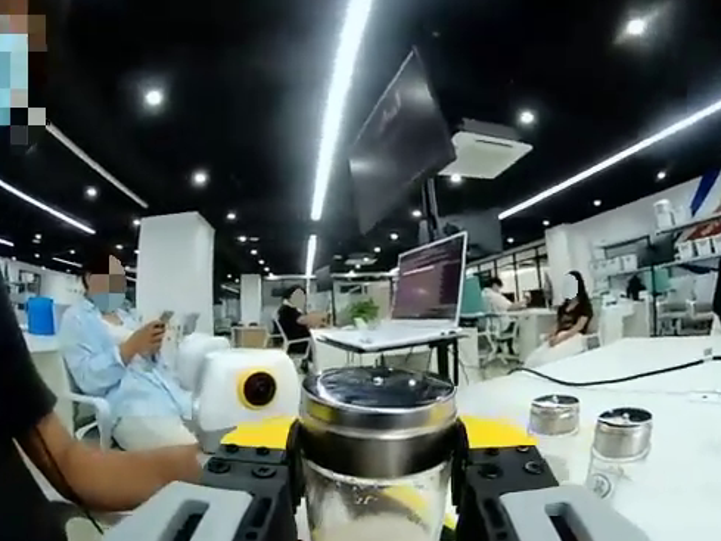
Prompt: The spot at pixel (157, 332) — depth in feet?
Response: 3 feet

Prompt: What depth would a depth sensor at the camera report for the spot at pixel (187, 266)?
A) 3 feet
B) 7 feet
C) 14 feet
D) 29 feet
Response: C)

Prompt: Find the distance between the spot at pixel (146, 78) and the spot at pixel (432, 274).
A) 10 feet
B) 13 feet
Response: A)

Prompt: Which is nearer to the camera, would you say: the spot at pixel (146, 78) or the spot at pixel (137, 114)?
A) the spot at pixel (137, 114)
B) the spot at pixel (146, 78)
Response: B)

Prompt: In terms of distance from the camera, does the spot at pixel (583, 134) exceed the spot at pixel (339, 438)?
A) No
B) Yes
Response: B)

